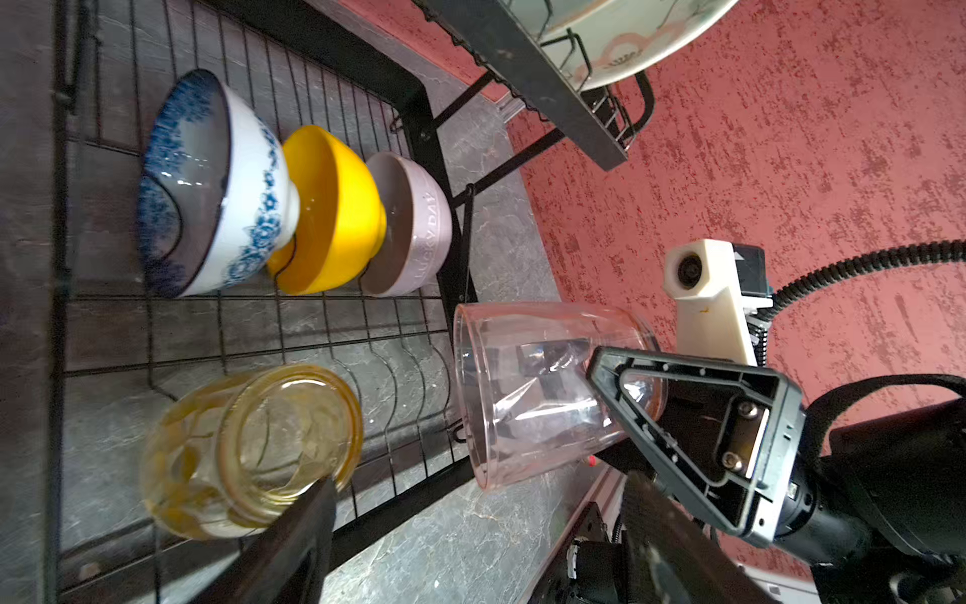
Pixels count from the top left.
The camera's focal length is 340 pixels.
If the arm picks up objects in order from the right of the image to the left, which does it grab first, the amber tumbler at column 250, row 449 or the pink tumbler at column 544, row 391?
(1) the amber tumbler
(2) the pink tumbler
2
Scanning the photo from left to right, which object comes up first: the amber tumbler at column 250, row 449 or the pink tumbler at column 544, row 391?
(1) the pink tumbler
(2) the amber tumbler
2
